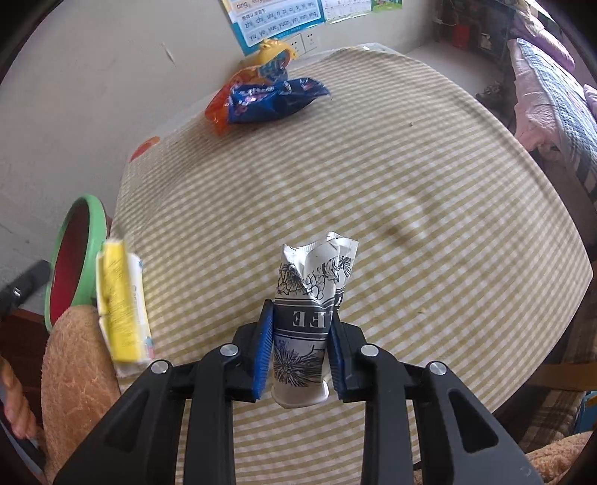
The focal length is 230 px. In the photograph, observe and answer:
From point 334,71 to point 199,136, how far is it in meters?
0.218

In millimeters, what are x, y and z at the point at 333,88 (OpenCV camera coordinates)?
(44, -215, 245)

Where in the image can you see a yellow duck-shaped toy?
[274, 52]

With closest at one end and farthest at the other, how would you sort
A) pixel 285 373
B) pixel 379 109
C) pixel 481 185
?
pixel 285 373, pixel 481 185, pixel 379 109

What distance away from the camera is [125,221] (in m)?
0.238

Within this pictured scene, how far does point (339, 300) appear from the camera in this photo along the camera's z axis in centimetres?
10.7

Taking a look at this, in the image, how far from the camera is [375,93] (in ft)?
0.748

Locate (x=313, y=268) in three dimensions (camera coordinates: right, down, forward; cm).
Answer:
(0.7, 0.8, 10.6)

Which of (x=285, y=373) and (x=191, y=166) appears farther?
(x=191, y=166)

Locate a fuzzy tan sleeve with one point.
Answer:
(78, 358)

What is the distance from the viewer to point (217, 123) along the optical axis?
0.238 metres

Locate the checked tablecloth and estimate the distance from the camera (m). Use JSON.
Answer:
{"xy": [410, 179], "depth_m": 0.179}

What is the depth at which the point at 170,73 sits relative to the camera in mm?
369

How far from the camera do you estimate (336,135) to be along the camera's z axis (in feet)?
0.694

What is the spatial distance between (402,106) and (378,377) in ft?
0.904

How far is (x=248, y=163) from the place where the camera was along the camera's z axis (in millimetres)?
221

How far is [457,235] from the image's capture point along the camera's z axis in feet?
0.505

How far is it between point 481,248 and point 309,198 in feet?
0.506

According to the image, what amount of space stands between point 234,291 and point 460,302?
176 mm

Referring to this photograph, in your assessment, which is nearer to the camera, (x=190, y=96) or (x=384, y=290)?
(x=384, y=290)
